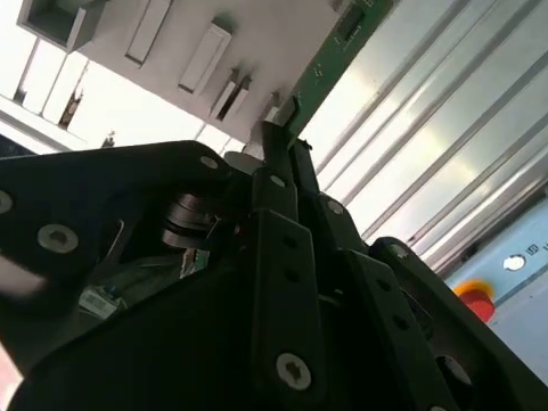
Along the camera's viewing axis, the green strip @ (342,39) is 16.0 cm out.
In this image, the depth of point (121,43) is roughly 31.6 cm.
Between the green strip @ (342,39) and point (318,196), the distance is 6.3 cm.
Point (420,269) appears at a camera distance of 12.3 cm.
